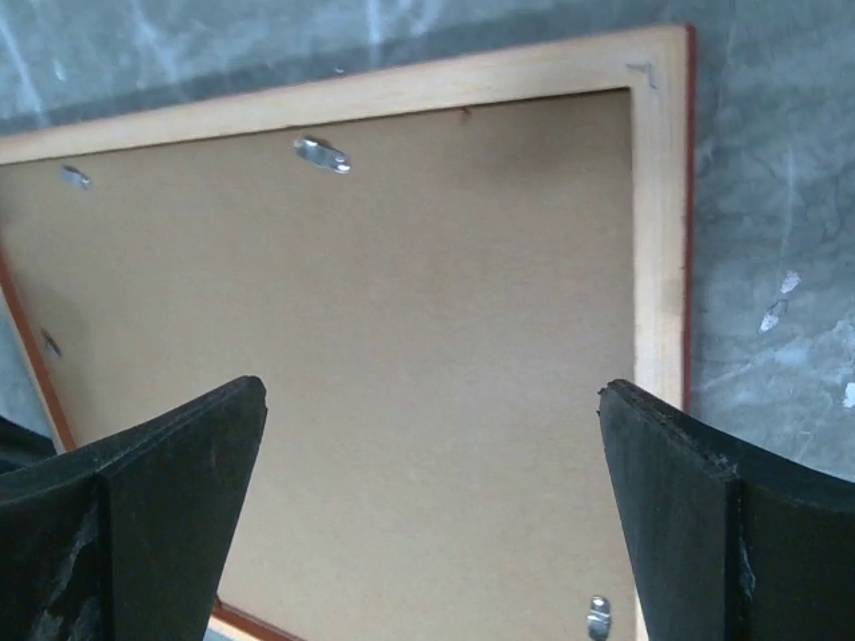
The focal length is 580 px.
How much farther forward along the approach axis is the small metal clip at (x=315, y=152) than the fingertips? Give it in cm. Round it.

Approximately 12 cm

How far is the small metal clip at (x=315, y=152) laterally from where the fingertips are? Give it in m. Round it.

Left by 0.05 m

